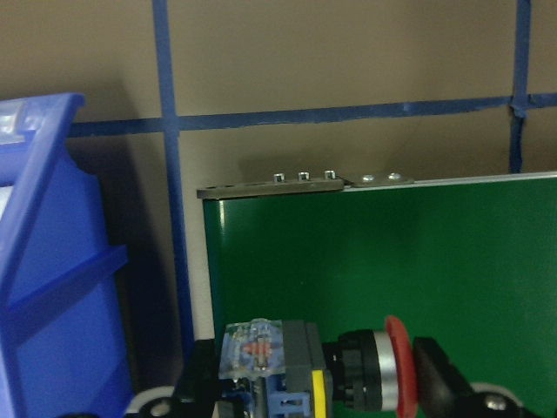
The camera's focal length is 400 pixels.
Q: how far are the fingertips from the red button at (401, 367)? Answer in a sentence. I'd put it at 1.4 in.
